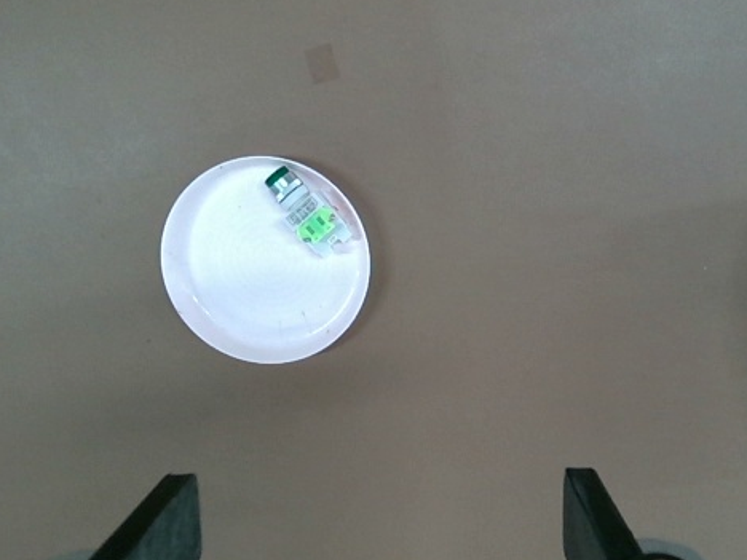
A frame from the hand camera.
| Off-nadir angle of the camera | 14° |
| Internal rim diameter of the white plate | 17.5 cm |
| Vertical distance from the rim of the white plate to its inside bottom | 1.5 cm |
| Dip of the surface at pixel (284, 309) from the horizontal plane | 1° |
